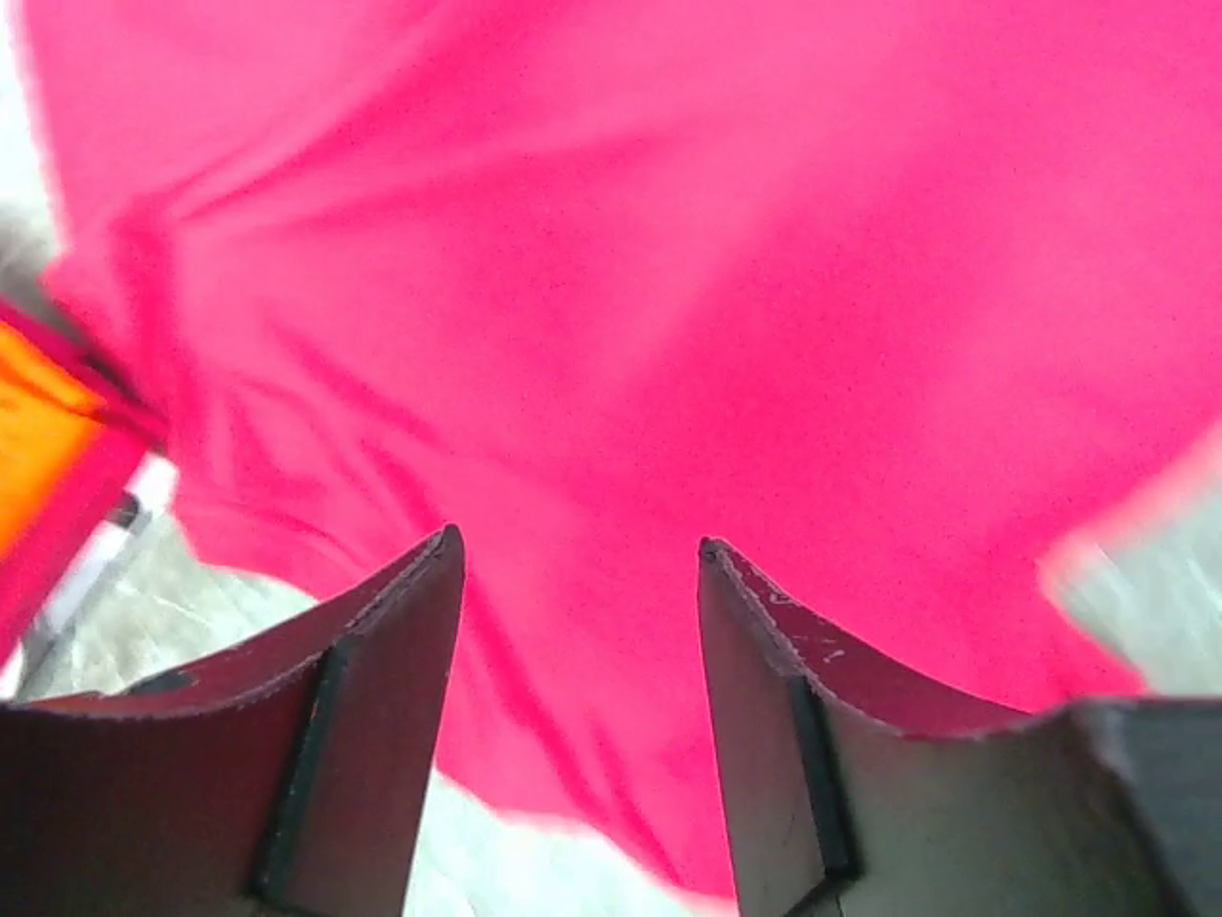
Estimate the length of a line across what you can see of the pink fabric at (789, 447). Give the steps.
Physical size ≈ 44.5 cm
Edges: (170, 447), (1184, 447)
Size in pixels = 1184 - 170 = 1014 px
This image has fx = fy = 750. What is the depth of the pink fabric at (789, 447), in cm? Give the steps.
Distance = focal length × physical size / size in pixels = 750 × 44.5 / 1014 = 32.9 cm
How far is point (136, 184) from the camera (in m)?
0.329
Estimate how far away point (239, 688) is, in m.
0.072
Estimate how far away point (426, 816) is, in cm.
33.9
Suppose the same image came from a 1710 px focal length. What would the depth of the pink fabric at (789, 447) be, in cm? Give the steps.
Distance = focal length × physical size / size in pixels = 1710 × 44.5 / 1014 = 75.0 cm
